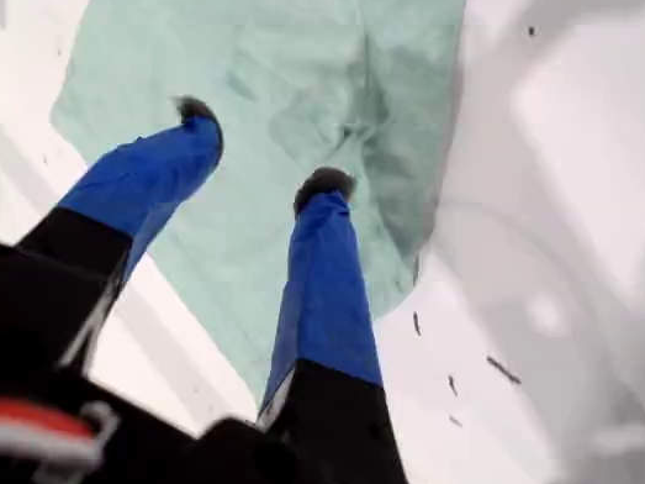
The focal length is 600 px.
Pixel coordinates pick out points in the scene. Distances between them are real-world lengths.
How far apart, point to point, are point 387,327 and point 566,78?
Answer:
135 mm
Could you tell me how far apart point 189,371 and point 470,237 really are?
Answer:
208 mm
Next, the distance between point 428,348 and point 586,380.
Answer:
67 mm
